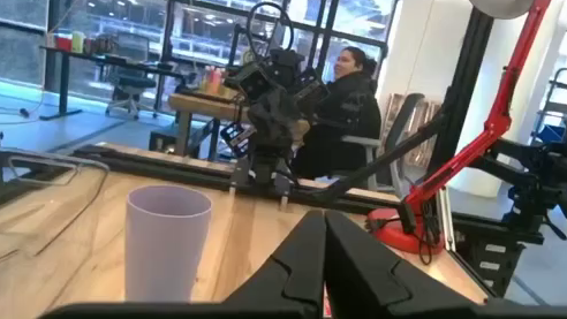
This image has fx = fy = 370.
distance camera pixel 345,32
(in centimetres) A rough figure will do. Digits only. 457
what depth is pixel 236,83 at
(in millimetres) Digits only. 613
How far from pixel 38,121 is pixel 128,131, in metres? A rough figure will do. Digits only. 0.81
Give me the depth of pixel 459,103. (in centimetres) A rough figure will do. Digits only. 73
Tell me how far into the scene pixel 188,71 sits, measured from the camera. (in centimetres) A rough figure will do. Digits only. 426
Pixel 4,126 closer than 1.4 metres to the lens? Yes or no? No.
